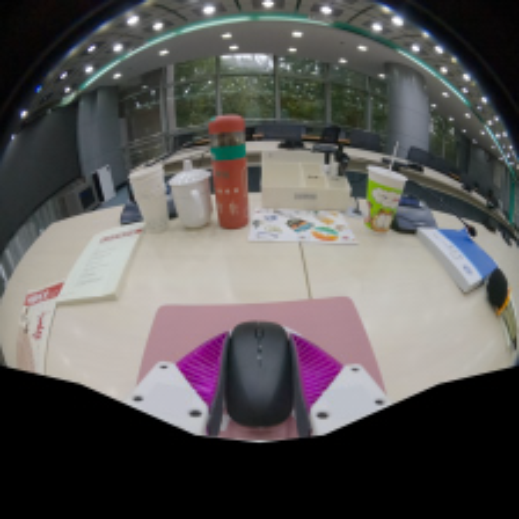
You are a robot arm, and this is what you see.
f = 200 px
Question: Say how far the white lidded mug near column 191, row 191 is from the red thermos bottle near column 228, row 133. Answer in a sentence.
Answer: Going straight from the white lidded mug near column 191, row 191 to the red thermos bottle near column 228, row 133 covers 12.5 cm.

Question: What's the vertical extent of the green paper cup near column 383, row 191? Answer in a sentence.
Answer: As it sits, the green paper cup near column 383, row 191 is 13.2 cm tall.

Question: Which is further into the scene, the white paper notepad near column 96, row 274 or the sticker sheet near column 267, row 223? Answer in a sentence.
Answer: Of the pair the white paper notepad near column 96, row 274 and the sticker sheet near column 267, row 223, the one farther out is the sticker sheet.

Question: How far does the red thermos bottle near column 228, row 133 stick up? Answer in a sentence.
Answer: In this pose, the height of the red thermos bottle near column 228, row 133 is 21.1 cm.

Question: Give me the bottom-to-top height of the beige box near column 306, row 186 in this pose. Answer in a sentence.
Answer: In this pose, the height of the beige box near column 306, row 186 is 8.6 cm.

